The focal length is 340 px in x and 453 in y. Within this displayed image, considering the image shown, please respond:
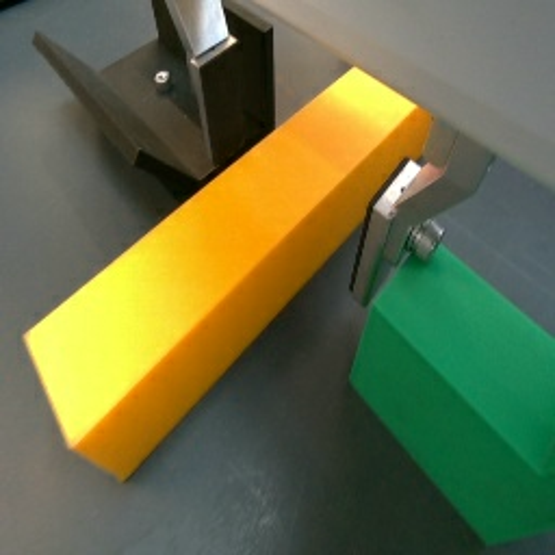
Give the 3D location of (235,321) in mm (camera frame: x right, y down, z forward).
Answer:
(-14, 13, 127)

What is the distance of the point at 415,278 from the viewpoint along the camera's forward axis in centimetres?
10.5

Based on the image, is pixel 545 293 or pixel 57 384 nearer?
pixel 57 384

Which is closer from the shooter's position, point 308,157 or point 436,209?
point 436,209

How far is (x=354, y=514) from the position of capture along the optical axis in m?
0.117

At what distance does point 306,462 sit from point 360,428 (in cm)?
2.3

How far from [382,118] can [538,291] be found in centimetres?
9.3

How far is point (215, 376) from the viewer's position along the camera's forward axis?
0.450 feet

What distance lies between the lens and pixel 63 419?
0.097m

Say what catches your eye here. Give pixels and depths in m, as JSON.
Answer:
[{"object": "bar", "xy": [220, 272], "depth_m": 0.118}, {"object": "green stepped block", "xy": [465, 402], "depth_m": 0.088}]

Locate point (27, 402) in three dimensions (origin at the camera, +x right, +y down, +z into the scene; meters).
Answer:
(-0.101, 0.039, 0.139)

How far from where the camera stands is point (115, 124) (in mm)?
157

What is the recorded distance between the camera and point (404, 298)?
0.333 ft

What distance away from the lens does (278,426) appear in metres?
0.131

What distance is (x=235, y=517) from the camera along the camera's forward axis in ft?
0.387

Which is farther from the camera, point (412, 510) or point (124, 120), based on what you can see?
point (124, 120)

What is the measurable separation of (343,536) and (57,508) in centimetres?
10.2

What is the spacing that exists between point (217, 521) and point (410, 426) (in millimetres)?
71
